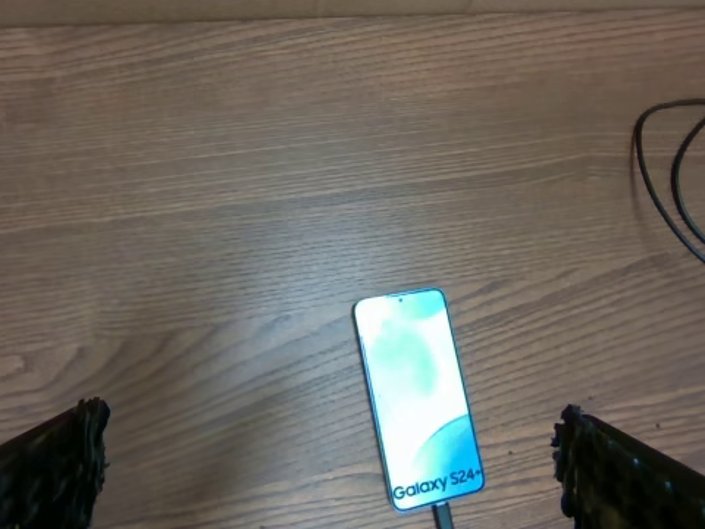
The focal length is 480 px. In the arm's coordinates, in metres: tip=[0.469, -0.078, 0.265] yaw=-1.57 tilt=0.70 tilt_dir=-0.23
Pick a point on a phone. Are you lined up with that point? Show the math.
Phone: pixel (425, 426)
Where the gripper would land, going straight down: (264, 388)
Offset right in the image ~ 0.120 m
Offset up in the image ~ -0.027 m
Image right, in the arm's axes = (cos(yaw), sin(yaw)) = (cos(-1.57), sin(-1.57)) = (0.001, -1.000)
Image up, in the arm's axes = (-sin(yaw), cos(yaw)) = (1.000, 0.001)
Move = offset right * image right + offset up * image up = 0.120 * (0.001, -1.000) + (-0.027) * (1.000, 0.001) = (-0.027, -0.120) m
New position = tip + move = (0.469, -0.078) + (-0.027, -0.120) = (0.442, -0.198) m
Length of the move = sqrt((-0.027)**2 + (-0.120)**2) = 0.123 m
Lined up (within 0.02 m)? 0.123 >= 0.02, so no
